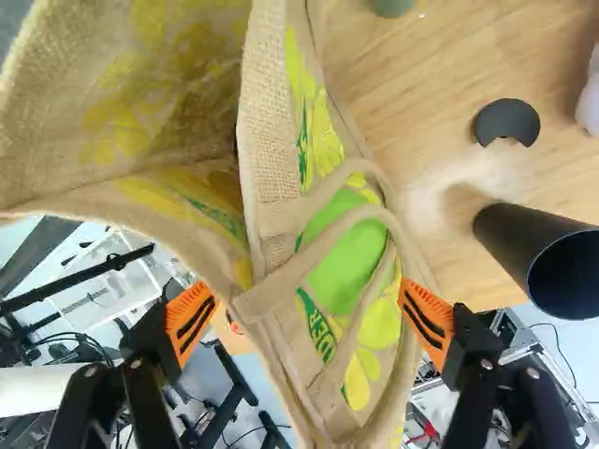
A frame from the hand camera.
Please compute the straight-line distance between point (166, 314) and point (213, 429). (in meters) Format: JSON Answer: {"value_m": 1.828}
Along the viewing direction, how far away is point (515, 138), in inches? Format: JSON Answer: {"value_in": 11.5}
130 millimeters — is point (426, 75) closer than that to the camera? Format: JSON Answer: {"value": false}
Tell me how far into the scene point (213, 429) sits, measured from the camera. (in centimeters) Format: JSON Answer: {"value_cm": 137.6}
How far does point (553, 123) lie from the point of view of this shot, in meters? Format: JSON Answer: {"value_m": 0.276}
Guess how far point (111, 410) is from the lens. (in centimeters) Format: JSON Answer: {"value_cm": 7.5}
